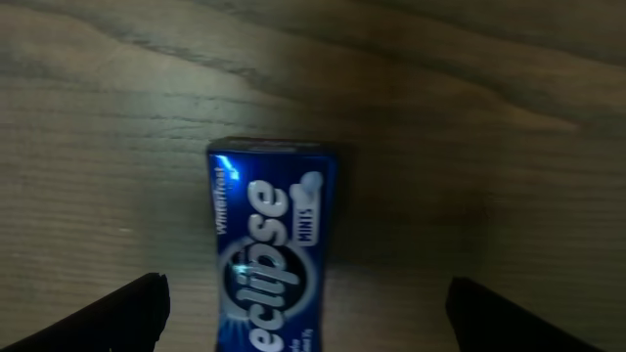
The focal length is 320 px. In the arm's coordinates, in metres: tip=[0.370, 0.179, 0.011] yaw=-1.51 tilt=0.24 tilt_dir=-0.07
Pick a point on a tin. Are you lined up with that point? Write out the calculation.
Tin: pixel (269, 259)
Going straight down, the gripper lands at: (312, 276)
Offset right in the picture ≈ -0.014 m
Offset up in the picture ≈ 0.006 m
Picture right, in the arm's axes = (cos(yaw), sin(yaw)) = (cos(-1.51), sin(-1.51)) = (0.061, -0.998)
Picture up, in the arm's axes = (-sin(yaw), cos(yaw)) = (0.998, 0.061)
Move = offset right × picture right + offset up × picture up = -0.014 × (0.061, -0.998) + 0.006 × (0.998, 0.061) = (0.005, 0.014) m
New position = tip + move = (0.370, 0.179) + (0.005, 0.014) = (0.375, 0.193) m
Length of the move = √(0.005² + 0.014²) = 0.015 m
Lined up (within 0.02 m)? 0.015 < 0.02, so yes
